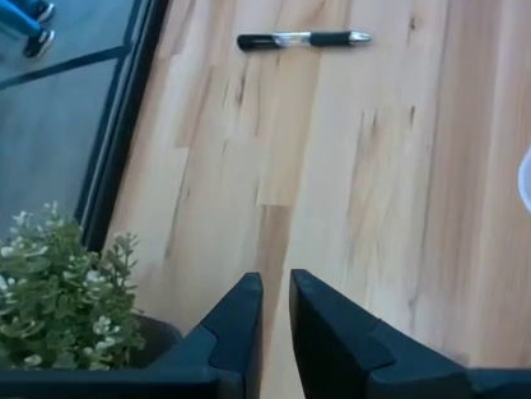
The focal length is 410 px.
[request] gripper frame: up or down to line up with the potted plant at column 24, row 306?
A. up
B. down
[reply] B
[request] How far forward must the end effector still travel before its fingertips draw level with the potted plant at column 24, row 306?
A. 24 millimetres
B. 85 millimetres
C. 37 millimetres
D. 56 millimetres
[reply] B
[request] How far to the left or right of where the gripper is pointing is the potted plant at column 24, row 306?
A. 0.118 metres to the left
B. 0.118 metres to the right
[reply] A
